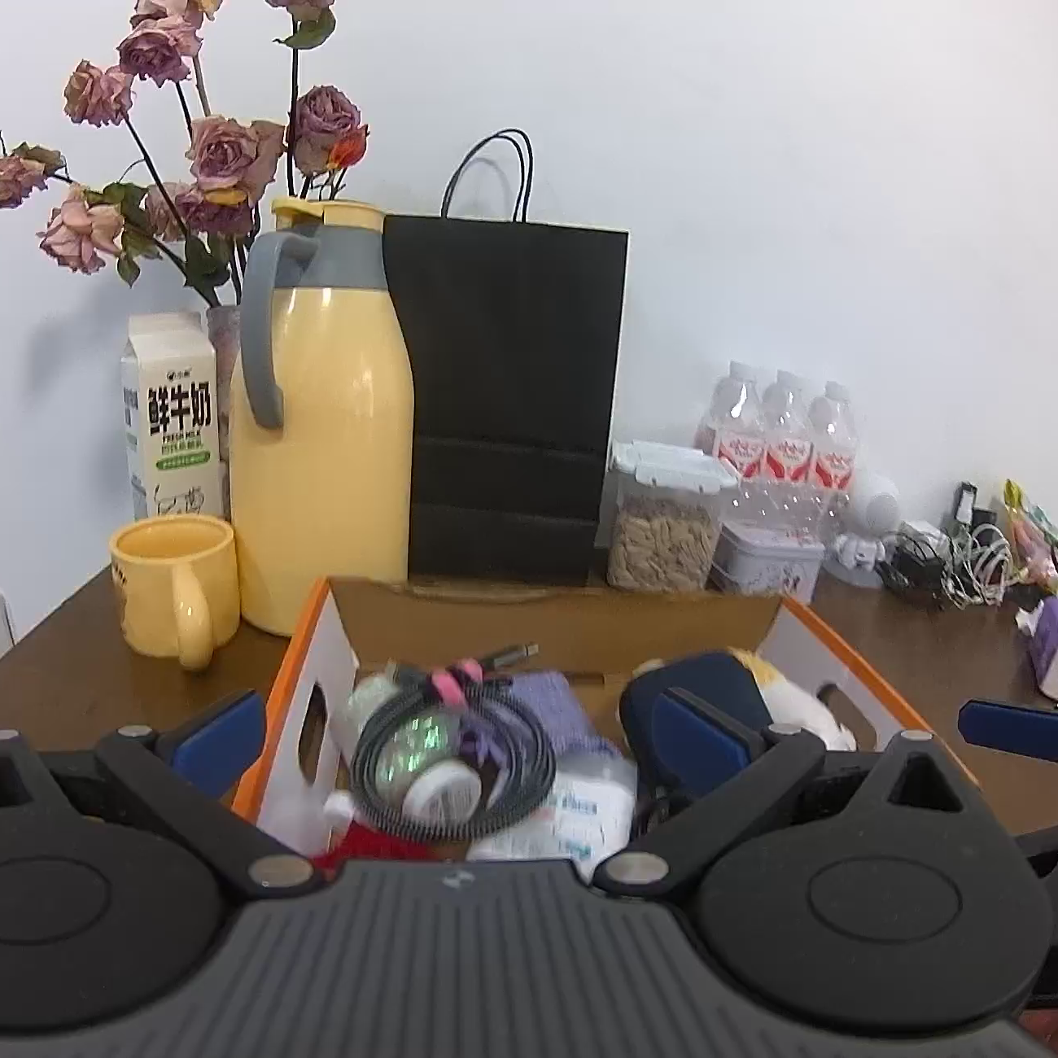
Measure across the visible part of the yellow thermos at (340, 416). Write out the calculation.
Real size ≈ 13.2 cm
Edges: (229, 416), (413, 416)
Size in pixels = 413 − 229 = 184 px
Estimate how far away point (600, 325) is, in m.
0.486
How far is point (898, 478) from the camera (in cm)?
63.4
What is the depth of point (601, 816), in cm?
23.3
